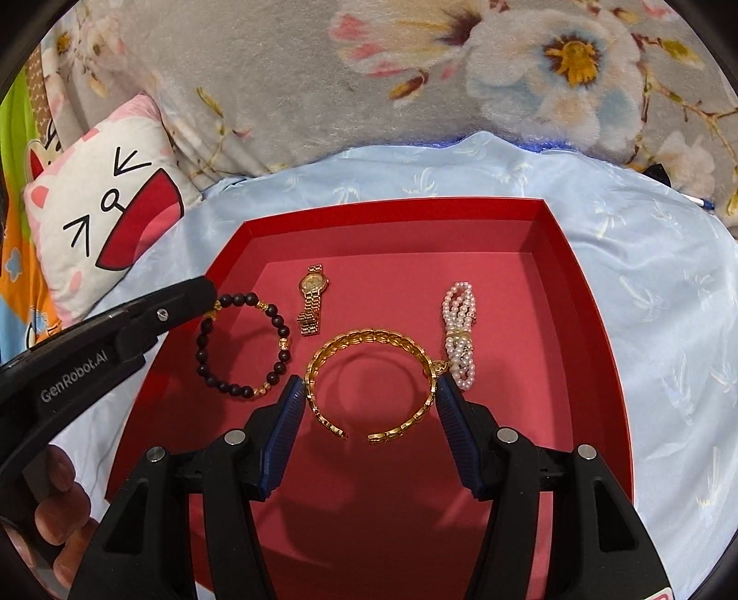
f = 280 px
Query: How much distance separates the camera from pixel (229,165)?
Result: About 40.6 centimeters from the camera.
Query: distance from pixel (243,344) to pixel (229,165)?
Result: My estimate is 38.0 centimeters.
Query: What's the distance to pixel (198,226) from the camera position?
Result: 32.1 centimeters.
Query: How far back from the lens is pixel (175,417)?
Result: Depth: 14.5 centimeters.
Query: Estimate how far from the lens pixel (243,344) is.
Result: About 19.4 centimeters.
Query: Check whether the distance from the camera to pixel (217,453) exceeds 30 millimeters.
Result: yes
